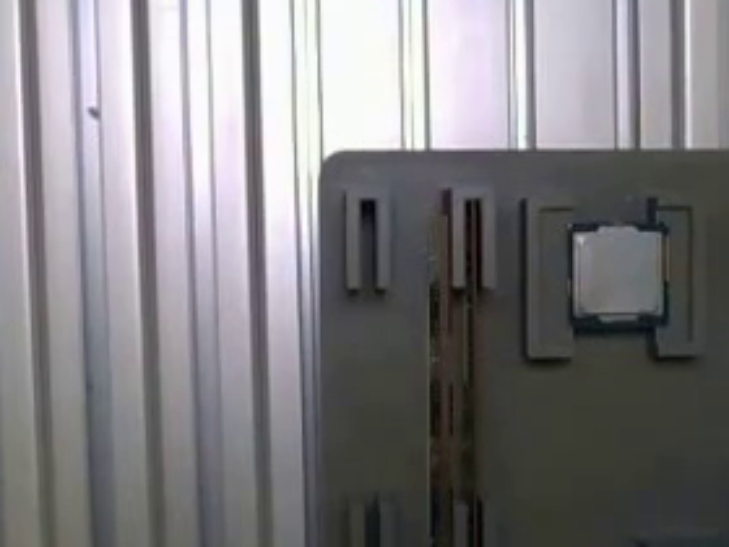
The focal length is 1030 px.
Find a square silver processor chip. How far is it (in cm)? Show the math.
Pixel: (615, 256)
Edge pixels: (618, 225), (618, 326)
Size in pixels = 326 - 225 = 101 px
Real size ≈ 3.6 cm
Distance = focal length × real size / size in pixels = 1030 × 3.6 / 101 = 36.7 cm
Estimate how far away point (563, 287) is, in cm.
36.2
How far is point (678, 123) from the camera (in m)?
0.379
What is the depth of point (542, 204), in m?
0.359
